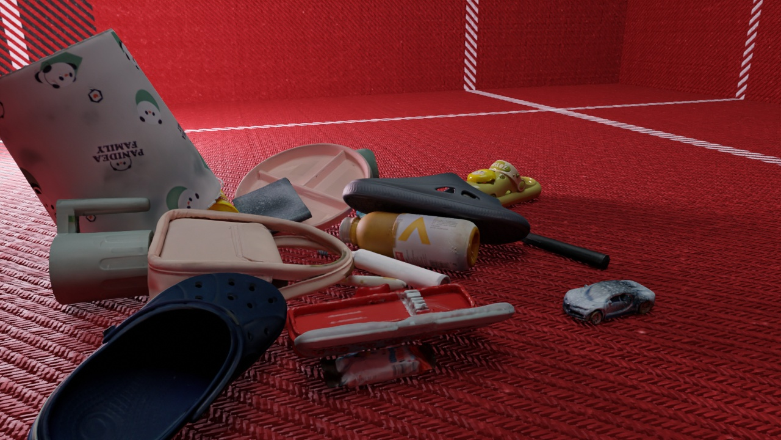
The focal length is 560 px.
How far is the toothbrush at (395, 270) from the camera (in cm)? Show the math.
Edge pixels: (352, 252), (448, 283)
Real span parallel to the image plane ≈ 13.1 cm
Span in pixels = √((448 − 352)² + (283 − 252)²) = 101 px
Distance = focal length × real span ÷ span in pixels = 560 × 13.1 ÷ 101 = 72.6 cm
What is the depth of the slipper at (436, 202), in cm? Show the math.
Edge pixels: (347, 184), (529, 231)
Real span parallel to the image plane ≈ 26.7 cm
Span in pixels = √((529 − 347)² + (231 − 184)²) = 188 px
Distance = focal length × real span ÷ span in pixels = 560 × 26.7 ÷ 188 = 79.5 cm
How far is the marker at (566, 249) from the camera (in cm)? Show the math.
Edge pixels: (524, 238), (608, 263)
Real span parallel to the image plane ≈ 12.2 cm
Span in pixels = √((608 − 524)² + (263 − 238)²) = 88 px
Distance = focal length × real span ÷ span in pixels = 560 × 12.2 ÷ 88 = 77.6 cm
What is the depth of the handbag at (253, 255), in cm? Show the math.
Edge pixels: (148, 254), (352, 255)
Real span parallel to the image plane ≈ 24.3 cm
Span in pixels = √((352 − 148)² + (255 − 254)²) = 204 px
Distance = focal length × real span ÷ span in pixels = 560 × 24.3 ÷ 204 = 66.7 cm
